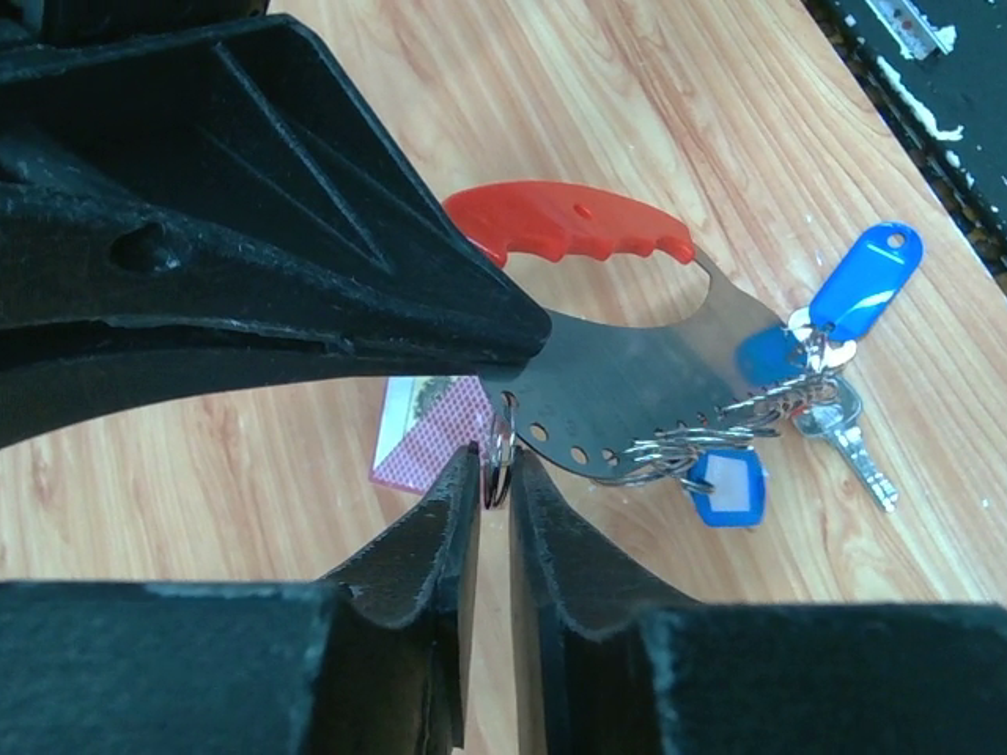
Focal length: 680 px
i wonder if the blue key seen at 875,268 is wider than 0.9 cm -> yep
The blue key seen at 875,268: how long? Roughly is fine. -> Around 5 cm, longest side.
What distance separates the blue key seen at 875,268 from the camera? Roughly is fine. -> Looks like 24 cm.
